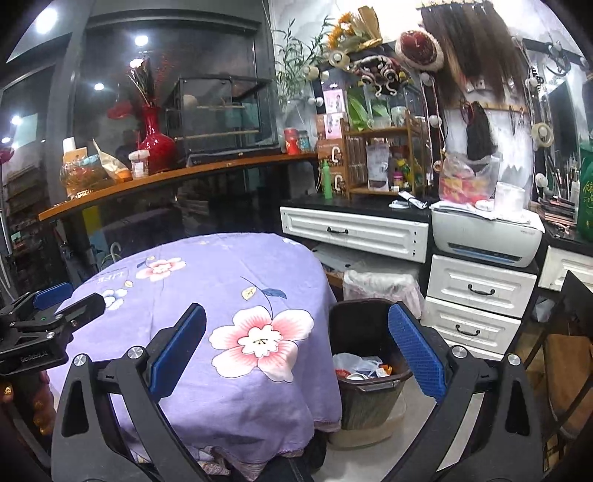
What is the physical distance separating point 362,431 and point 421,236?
0.678 m

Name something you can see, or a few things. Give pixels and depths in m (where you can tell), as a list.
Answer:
- lined basket (377, 285): 0.877 m
- black trash bin (370, 383): 0.362 m
- dark chair (567, 349)
- purple flowered cloth (208, 281): 0.495 m
- wooden counter (166, 178): 0.810 m
- printer (486, 241): 0.524 m

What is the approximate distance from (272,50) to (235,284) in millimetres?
1812

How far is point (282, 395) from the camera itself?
23.9 centimetres

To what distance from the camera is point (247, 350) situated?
283 mm

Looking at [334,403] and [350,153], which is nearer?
[334,403]

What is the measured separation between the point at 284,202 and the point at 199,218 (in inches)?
52.76

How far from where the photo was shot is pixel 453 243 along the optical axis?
63.4 centimetres

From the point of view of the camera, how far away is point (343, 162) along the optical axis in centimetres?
116.4

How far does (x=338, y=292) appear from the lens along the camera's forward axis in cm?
111.2

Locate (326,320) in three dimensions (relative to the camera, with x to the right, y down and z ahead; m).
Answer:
(0.052, 0.140, 0.376)

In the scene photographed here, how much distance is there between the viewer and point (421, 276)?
0.791 meters

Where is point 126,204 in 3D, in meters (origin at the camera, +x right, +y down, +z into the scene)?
(-1.546, -0.320, 1.632)

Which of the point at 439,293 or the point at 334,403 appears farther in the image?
the point at 439,293

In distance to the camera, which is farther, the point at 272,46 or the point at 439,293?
the point at 272,46

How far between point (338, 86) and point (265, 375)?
141.9 centimetres

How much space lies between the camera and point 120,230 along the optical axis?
4.683 feet

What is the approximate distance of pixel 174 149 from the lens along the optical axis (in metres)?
1.036
